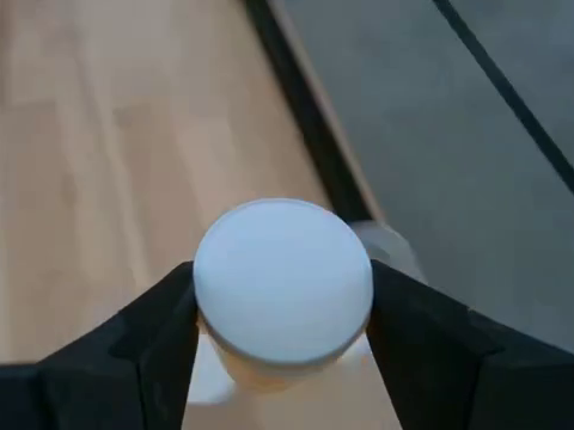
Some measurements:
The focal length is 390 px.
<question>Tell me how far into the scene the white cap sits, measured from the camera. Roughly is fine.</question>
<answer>9 centimetres</answer>
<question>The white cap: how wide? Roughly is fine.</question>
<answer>4 centimetres</answer>
